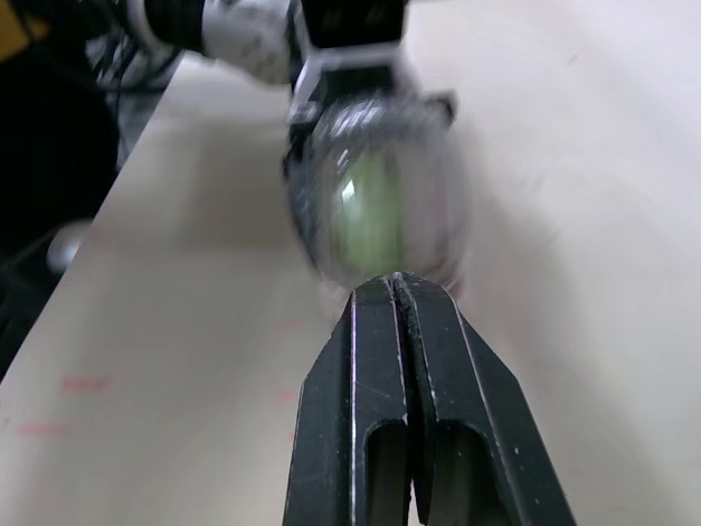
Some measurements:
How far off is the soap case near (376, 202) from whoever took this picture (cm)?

12 centimeters

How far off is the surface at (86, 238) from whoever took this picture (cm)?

24 centimeters

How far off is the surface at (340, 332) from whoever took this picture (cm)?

7 centimeters

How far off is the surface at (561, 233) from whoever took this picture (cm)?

25 centimeters

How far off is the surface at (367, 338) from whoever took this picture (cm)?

7 centimeters

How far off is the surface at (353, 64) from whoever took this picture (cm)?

19 centimeters

